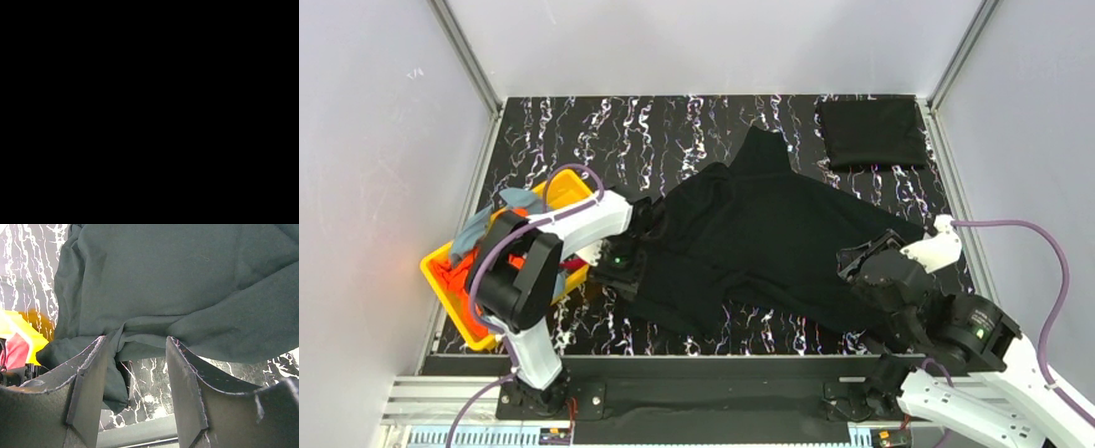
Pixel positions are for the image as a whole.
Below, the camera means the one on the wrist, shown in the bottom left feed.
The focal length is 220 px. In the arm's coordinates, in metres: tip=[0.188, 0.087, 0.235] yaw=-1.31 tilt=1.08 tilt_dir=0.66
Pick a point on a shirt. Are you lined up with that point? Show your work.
Shirt: pixel (182, 249)
Going straight down, the gripper lands at: (225, 335)
Offset right in the picture: about -0.066 m
Offset up in the picture: about 0.145 m
Picture right, in the arm's axes = (cos(yaw), sin(yaw)) = (cos(-1.31), sin(-1.31)) = (0.258, -0.966)
Picture up, in the arm's axes = (-sin(yaw), cos(yaw)) = (0.966, 0.258)
Move = offset right * picture right + offset up * picture up = -0.066 * (0.258, -0.966) + 0.145 * (0.966, 0.258) = (0.123, 0.101) m
Goal = tip + move = (0.188, 0.087) + (0.123, 0.101) = (0.311, 0.188) m
Distance to move = sqrt(0.123^2 + 0.101^2) = 0.159 m
Lined up (within 0.02 m)? 0.159 >= 0.02, so no
